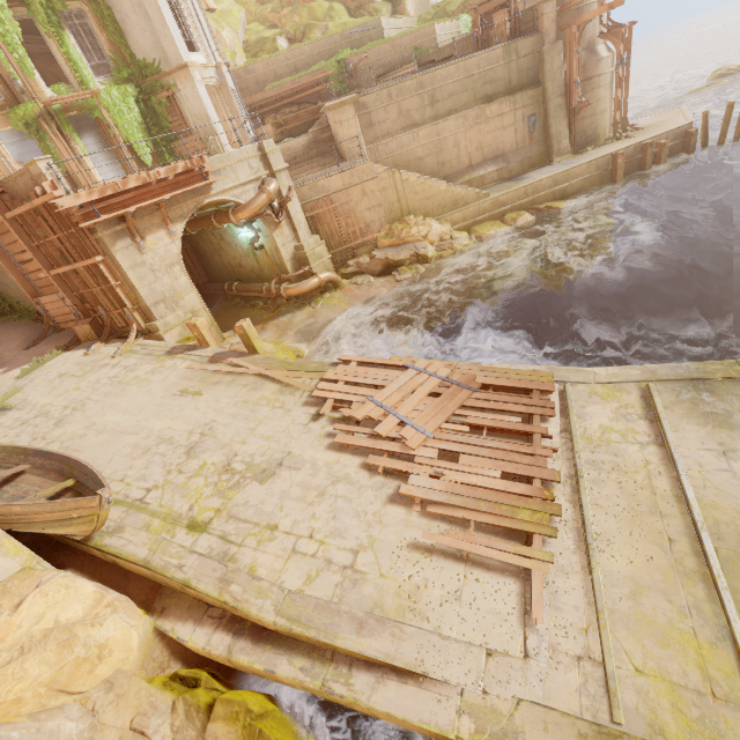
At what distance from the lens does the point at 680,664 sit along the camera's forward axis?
4109 millimetres

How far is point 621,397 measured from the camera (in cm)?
756

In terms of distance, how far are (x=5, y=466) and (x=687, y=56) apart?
124480mm

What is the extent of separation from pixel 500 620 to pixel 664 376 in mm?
6083

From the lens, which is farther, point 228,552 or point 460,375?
point 460,375

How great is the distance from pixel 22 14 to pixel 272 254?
52.5 ft

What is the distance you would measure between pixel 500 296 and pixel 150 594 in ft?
43.3

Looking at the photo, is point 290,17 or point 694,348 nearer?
point 694,348

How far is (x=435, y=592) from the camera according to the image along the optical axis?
204 inches

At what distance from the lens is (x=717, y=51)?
68375 mm

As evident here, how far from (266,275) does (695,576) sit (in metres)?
17.5

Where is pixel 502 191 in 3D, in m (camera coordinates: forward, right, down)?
(18.80, 6.73, -9.08)

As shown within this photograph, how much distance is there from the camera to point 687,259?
12703mm

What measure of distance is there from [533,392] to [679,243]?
11578mm

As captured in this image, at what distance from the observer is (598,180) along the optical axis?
19.3 meters

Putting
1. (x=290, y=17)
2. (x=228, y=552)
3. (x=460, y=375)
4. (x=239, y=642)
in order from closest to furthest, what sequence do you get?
(x=239, y=642)
(x=228, y=552)
(x=460, y=375)
(x=290, y=17)

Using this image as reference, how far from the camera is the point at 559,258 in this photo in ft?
49.2

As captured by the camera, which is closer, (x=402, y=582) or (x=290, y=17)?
(x=402, y=582)

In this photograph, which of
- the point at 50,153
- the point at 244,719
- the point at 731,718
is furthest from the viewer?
the point at 50,153

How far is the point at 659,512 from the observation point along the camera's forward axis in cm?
550

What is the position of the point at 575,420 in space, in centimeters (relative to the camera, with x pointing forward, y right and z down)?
(719, 399, 98)

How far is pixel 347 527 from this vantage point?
6.17 meters

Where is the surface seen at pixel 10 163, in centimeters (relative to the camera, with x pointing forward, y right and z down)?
(1764, -1712, -984)
